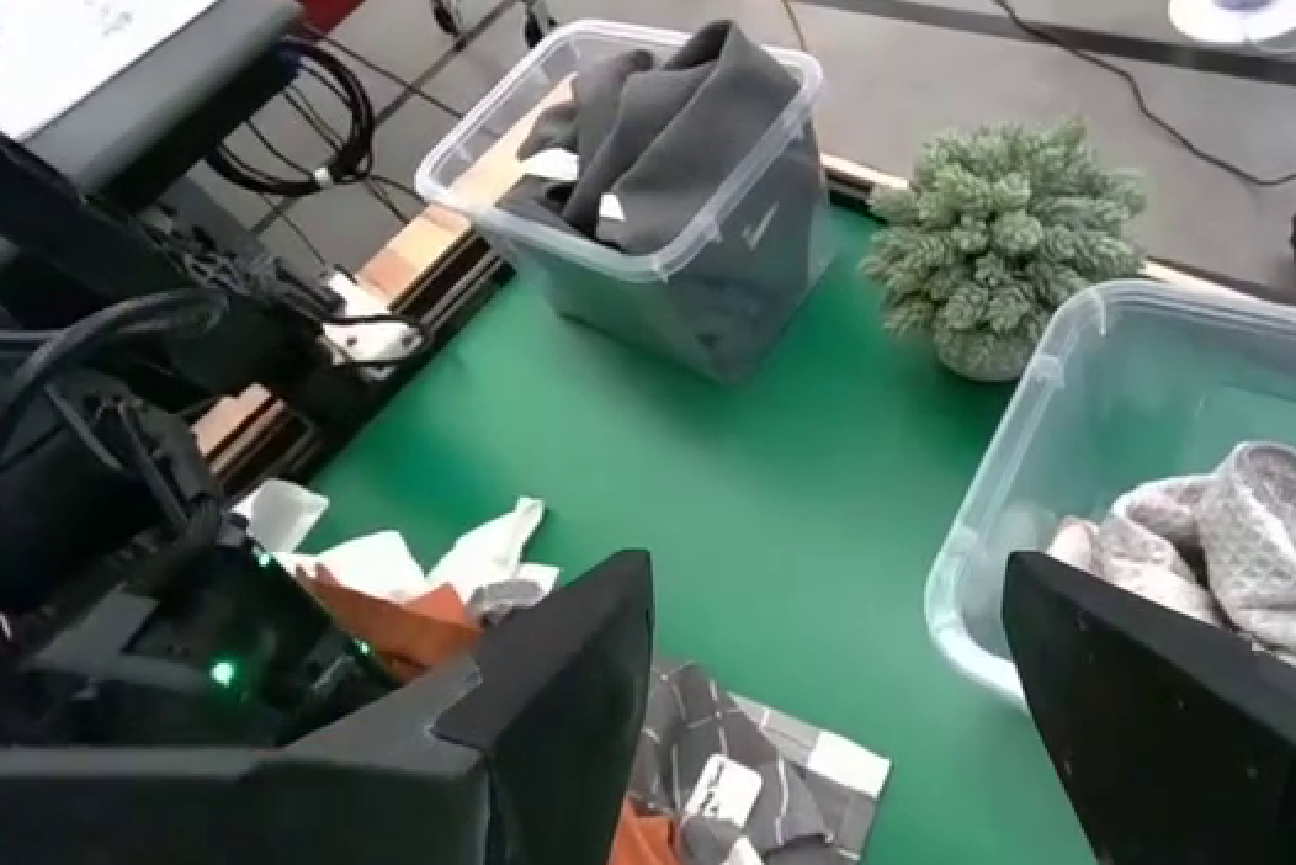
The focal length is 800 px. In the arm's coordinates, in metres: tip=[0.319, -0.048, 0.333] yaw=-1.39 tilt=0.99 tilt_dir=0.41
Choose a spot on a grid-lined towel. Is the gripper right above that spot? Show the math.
Grid-lined towel: at (794, 846)
Going straight down, the gripper lands at: (1022, 861)
Gap right in the image ~ -0.108 m
Gap up in the image ~ 0.010 m
Image right, in the arm's axes = (cos(yaw), sin(yaw)) = (cos(-1.39), sin(-1.39)) = (0.180, -0.984)
Image up, in the arm's axes = (-sin(yaw), cos(yaw)) = (0.984, 0.180)
Move = gap right * image right + gap up * image up = -0.108 * (0.180, -0.984) + 0.010 * (0.984, 0.180) = (-0.010, 0.108) m
Goal = tip + move = (0.319, -0.048) + (-0.010, 0.108) = (0.309, 0.060) m
Distance to move = sqrt((-0.010)**2 + 0.108**2) = 0.108 m
Lined up (within 0.02 m)? 0.108 >= 0.02, so no
